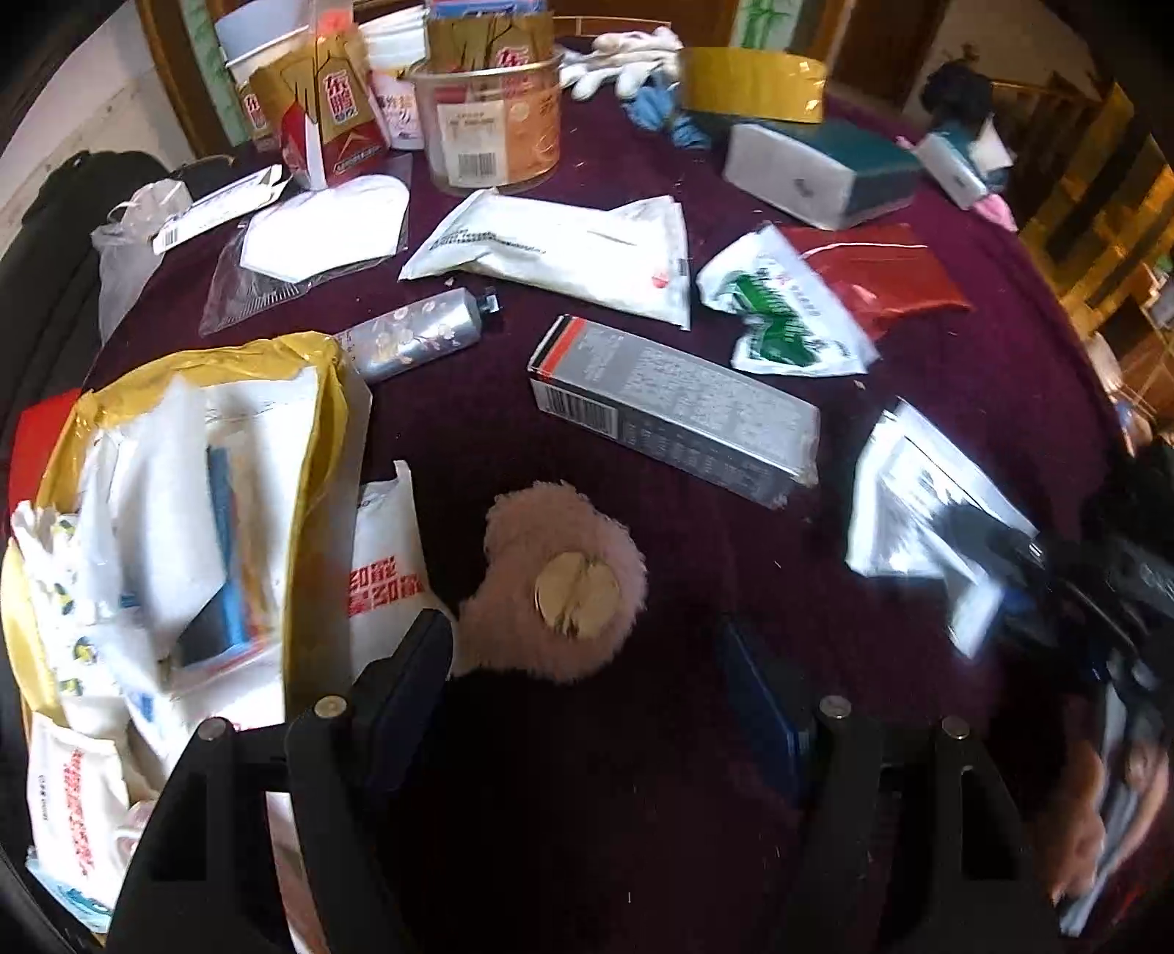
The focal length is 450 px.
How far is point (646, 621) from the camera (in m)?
0.137
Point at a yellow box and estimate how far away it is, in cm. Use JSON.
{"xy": [322, 412], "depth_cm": 11.3}
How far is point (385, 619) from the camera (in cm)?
12.7
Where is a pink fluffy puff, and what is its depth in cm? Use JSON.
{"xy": [560, 579], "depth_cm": 11.6}
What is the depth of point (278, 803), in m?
0.098
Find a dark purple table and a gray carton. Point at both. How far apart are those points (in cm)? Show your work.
Dark purple table: at (954, 351), depth: about 19.3 cm
Gray carton: at (673, 412), depth: about 12.9 cm
Offset across the image: about 20.7 cm
Depth offset = 19.3 - 12.9 = 6.4 cm
Total distance = sqrt(offset across the image^2 + depth offset^2) = sqrt(20.7^2 + 6.4^2) = 21.7 cm
